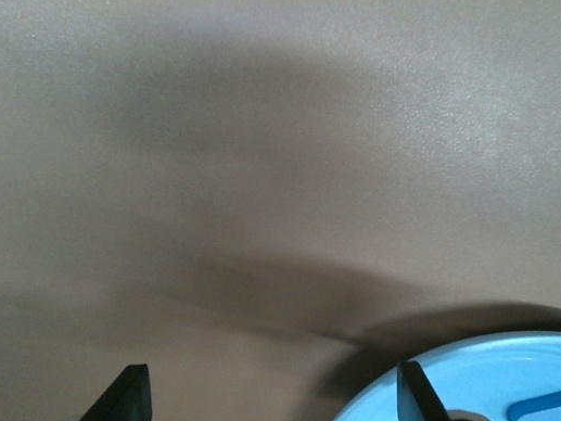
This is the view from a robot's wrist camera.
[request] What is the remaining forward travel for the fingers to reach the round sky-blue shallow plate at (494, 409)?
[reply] 0.018 meters
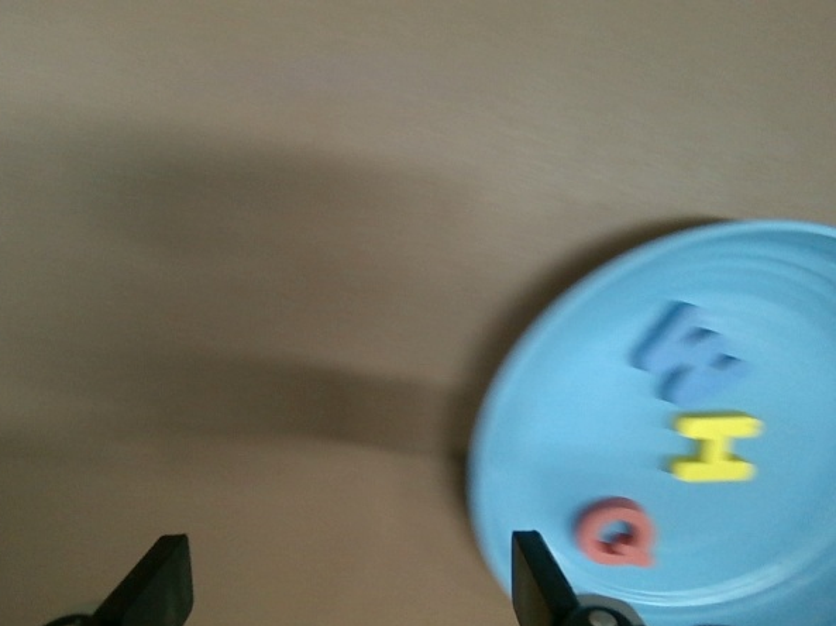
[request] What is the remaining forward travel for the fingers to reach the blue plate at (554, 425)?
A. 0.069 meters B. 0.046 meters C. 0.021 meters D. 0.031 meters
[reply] A
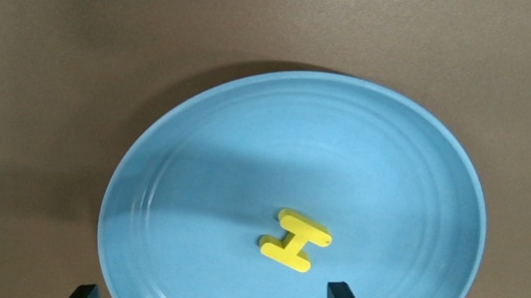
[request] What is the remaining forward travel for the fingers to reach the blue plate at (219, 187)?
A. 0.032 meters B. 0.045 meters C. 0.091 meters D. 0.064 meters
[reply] B
